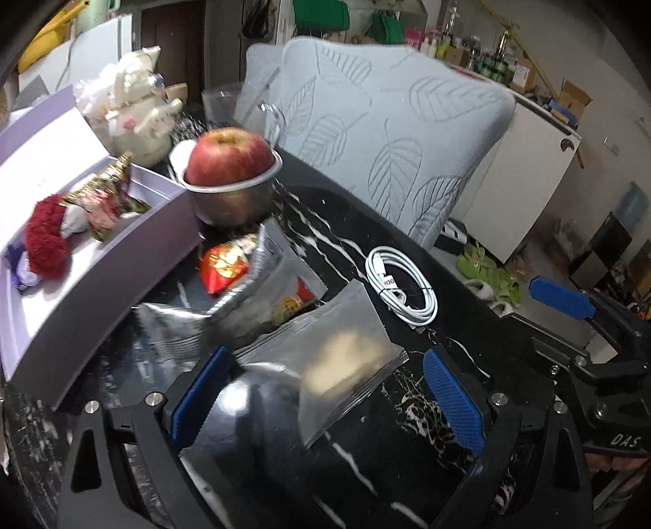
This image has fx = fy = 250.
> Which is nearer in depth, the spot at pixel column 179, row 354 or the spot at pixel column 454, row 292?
The spot at pixel column 179, row 354
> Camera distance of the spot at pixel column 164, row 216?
Around 159 millimetres
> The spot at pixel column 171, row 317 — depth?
Around 115 millimetres
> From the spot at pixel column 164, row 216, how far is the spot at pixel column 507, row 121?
Around 381 millimetres
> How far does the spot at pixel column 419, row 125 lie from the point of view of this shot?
Around 294 millimetres
